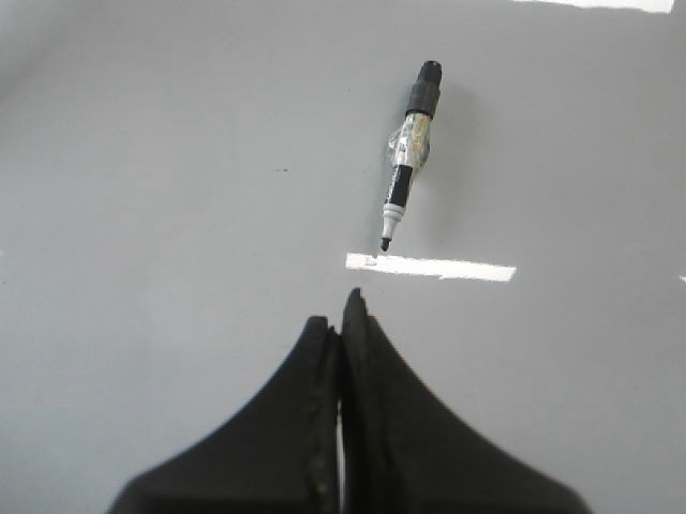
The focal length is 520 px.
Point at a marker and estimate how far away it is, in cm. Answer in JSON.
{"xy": [408, 144], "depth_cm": 35.7}
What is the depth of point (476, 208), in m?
0.379
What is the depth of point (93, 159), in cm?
36.2
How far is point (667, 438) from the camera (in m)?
0.368
